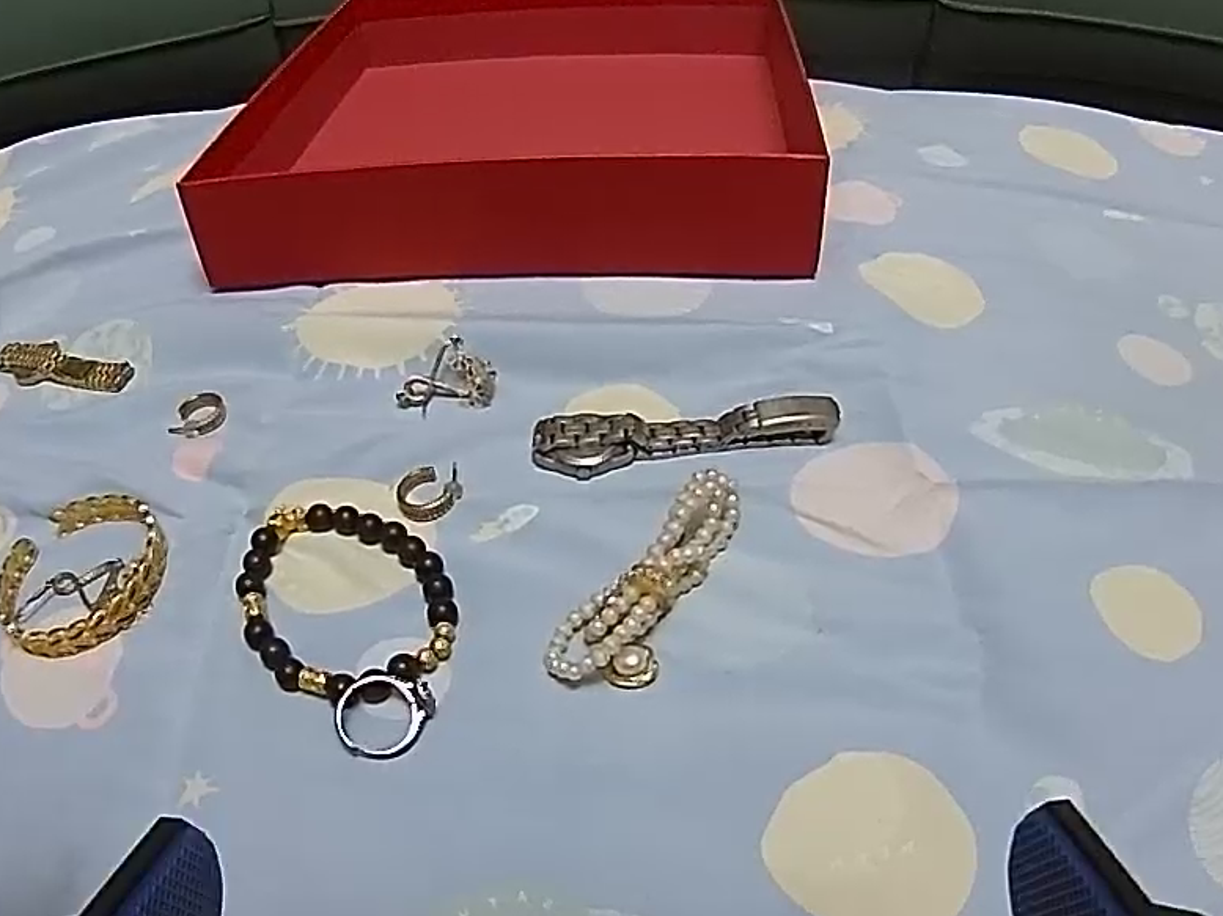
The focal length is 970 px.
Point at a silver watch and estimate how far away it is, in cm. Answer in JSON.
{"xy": [583, 445], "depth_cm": 27.9}
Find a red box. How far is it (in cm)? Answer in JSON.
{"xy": [591, 126], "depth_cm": 43.0}
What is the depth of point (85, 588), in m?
0.25
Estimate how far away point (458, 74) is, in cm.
48.5
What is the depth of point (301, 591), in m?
0.25
